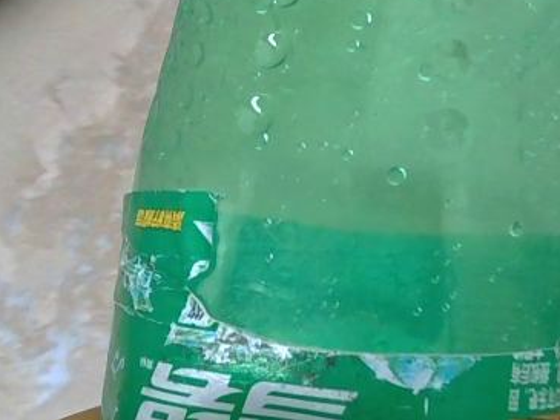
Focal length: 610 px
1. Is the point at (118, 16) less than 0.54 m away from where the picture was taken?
yes
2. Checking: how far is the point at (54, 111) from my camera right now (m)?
0.223 m
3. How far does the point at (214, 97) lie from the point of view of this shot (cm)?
7.1 cm
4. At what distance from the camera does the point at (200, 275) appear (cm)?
6.3 cm
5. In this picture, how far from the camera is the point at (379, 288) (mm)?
59 mm
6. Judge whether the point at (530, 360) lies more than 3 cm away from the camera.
yes
